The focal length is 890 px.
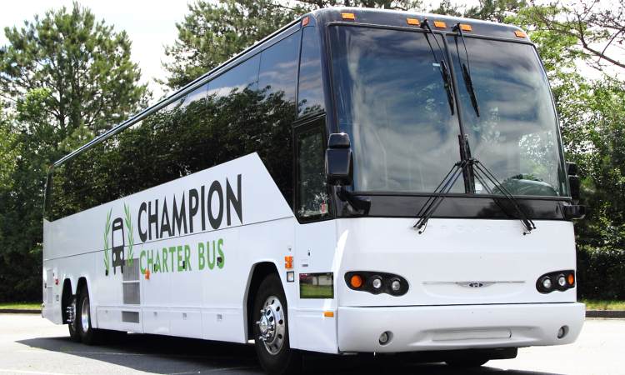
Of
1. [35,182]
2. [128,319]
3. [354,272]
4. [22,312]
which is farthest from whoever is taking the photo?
[35,182]

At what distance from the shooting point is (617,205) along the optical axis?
981 inches

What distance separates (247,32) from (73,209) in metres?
22.7

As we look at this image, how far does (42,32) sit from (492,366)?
160 ft

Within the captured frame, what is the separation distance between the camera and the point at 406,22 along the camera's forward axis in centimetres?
920

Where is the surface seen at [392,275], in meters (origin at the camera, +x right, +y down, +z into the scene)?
(0.73, 0.81, 8.25)

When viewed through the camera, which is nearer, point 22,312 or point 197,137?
point 197,137

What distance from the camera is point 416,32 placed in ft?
30.1

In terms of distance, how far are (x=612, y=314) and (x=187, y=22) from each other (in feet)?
106

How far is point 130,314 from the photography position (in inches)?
594

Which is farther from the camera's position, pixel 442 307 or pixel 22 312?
pixel 22 312

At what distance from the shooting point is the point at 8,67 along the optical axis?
2133 inches

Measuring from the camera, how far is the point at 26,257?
50281 mm

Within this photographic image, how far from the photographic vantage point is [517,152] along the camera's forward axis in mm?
8961

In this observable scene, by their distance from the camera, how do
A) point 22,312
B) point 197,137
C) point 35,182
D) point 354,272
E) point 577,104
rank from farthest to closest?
point 35,182 > point 22,312 > point 577,104 > point 197,137 > point 354,272

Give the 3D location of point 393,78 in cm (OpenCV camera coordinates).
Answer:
(80, -107, 884)

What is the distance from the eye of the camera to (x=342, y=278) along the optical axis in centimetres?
821

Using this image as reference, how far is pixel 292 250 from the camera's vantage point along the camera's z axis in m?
9.34

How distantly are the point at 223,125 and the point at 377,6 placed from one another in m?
27.0

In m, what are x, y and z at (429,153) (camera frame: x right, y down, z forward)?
(1.13, -0.33, 8.63)

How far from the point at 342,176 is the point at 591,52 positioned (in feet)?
67.3

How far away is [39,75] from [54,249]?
120ft

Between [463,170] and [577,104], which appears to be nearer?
[463,170]
